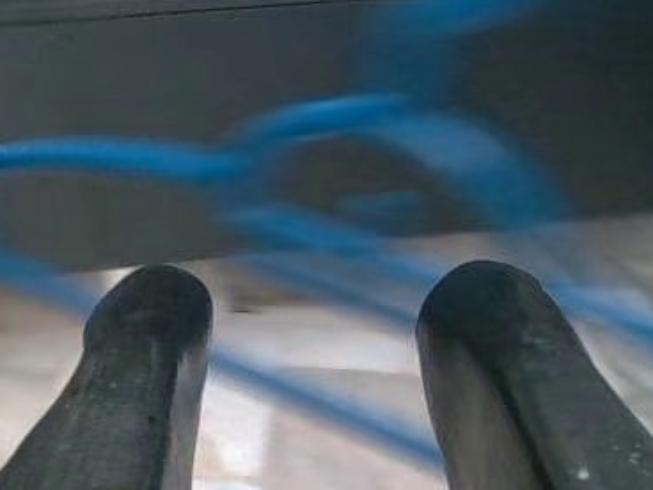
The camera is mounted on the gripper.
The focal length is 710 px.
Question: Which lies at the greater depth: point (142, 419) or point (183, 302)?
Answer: Point (183, 302).

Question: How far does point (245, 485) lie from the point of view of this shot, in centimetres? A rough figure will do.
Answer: 81 cm.

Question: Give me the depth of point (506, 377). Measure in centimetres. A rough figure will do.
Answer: 7 cm.

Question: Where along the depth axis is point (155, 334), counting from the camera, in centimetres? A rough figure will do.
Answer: 8 cm.

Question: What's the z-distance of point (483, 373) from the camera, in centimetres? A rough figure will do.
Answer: 8 cm.

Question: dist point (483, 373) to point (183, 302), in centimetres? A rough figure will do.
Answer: 4 cm.

